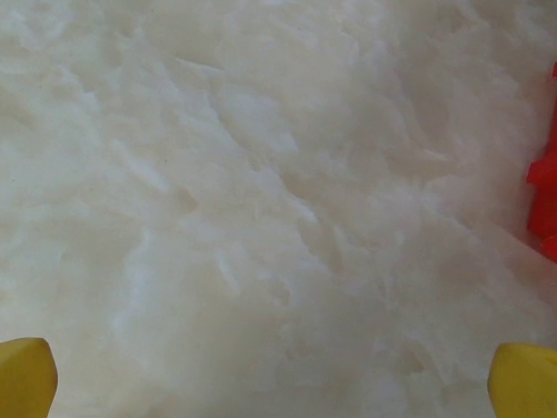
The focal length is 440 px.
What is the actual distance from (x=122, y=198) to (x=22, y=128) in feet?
0.155

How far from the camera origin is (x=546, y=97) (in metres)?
0.284

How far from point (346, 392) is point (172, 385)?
0.231ft

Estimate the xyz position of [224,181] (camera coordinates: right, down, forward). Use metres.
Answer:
(-0.024, -0.012, 0.190)

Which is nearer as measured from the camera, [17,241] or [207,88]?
[17,241]

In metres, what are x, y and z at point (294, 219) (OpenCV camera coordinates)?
(0.007, 0.005, 0.196)

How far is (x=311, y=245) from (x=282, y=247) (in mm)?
14

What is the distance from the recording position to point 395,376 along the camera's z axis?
0.622 feet

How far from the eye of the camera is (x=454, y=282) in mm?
215

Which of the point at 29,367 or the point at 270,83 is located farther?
the point at 270,83

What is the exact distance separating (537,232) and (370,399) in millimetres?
132

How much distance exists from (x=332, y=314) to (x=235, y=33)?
0.466ft

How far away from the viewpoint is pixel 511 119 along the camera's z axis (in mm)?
266

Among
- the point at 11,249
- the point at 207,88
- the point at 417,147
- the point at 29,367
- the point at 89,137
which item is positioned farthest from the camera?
the point at 417,147

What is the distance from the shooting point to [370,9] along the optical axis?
25.4 cm

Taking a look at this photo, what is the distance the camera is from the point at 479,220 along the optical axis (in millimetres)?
233

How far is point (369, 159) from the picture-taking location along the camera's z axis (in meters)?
0.220

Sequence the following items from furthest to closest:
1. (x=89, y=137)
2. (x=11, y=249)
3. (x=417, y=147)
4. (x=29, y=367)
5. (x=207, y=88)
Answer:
(x=417, y=147) > (x=207, y=88) > (x=89, y=137) > (x=11, y=249) > (x=29, y=367)

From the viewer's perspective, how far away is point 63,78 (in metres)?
0.179

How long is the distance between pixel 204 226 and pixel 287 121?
0.220 ft

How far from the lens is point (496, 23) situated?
28.9 centimetres

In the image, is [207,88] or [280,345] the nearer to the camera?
[280,345]

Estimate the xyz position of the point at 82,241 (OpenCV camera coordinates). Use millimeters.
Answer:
(-74, 12, 163)
